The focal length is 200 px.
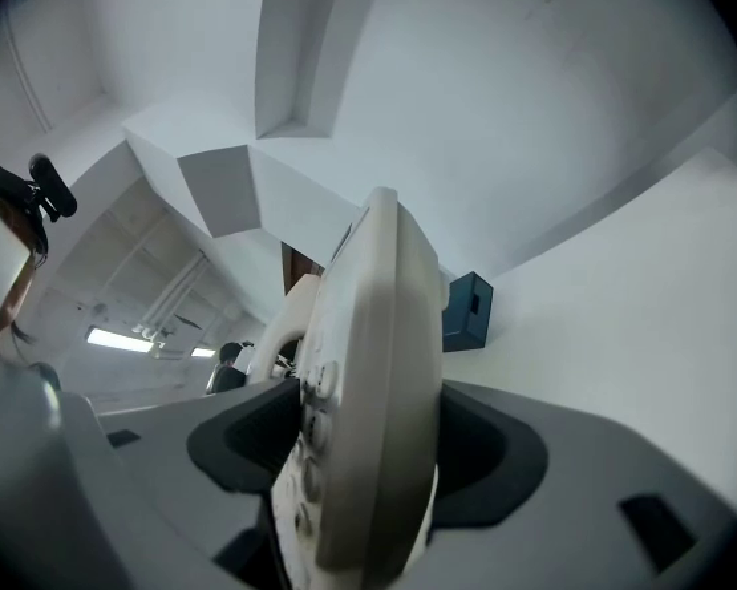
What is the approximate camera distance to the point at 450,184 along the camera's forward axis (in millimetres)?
448

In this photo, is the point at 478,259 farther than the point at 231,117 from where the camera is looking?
Yes

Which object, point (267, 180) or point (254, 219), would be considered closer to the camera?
point (267, 180)

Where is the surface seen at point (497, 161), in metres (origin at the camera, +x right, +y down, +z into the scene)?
(0.291, -0.289, 0.351)

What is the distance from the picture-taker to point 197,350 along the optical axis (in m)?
3.24

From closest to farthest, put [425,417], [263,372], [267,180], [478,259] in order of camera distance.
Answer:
[425,417]
[263,372]
[267,180]
[478,259]

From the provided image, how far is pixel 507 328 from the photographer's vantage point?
32.3 cm

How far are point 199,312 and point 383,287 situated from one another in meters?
4.04

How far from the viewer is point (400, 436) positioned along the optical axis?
5.9 cm

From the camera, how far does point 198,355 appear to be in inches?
133.84

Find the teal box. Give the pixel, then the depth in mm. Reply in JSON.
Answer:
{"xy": [469, 311], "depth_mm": 358}

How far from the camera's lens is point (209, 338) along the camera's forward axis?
3.54m

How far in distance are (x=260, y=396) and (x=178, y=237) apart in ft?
9.02

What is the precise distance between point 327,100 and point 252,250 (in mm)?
1003

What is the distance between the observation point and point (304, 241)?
66.5 cm

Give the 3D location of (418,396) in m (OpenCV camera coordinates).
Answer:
(0.018, 0.036, 0.067)

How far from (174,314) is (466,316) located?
3.49m

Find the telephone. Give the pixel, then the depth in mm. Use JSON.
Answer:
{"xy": [373, 397], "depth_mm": 59}

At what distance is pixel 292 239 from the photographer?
69.2cm
